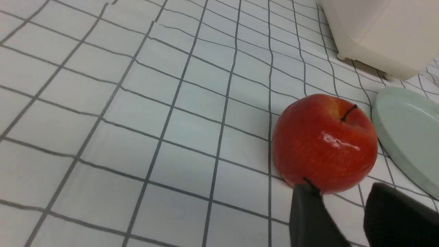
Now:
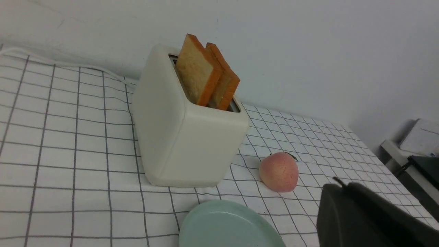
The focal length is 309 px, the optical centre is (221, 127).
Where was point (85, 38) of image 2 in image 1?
out of view
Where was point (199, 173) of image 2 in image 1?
[403, 50]
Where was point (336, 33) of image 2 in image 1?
out of view
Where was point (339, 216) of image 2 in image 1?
on the gripper
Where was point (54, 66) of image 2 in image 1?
out of view
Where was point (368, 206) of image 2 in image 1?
on the gripper
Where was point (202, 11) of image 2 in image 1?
out of view
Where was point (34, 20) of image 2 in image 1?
out of view
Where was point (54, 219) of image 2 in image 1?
[255, 49]
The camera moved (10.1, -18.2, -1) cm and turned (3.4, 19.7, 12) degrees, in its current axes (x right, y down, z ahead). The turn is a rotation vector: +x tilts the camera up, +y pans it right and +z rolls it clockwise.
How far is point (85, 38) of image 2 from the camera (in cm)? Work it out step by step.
Same point in image 1: out of view, so can't triangulate
Depth by eye ≈ 67.9 cm
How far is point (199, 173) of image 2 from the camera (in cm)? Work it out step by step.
Same point in image 1: (403, 50)
Lens distortion: small
Corrected for the turn = (403, 50) rotated by (-3.4, -19.7, -12) degrees = (264, 56)
Shift in y = 56 − 173 = -117 px
Pixels from centre = 56 − 127 = -71 px
Depth = (focal length × move down − pixels from centre × move ahead) ÷ shift = (309 × (-18.2) − (-71) × (-1)) ÷ (-117) = (-5623.8 − 71) ÷ (-117) = -5694.8 ÷ (-117) = 48.7 cm
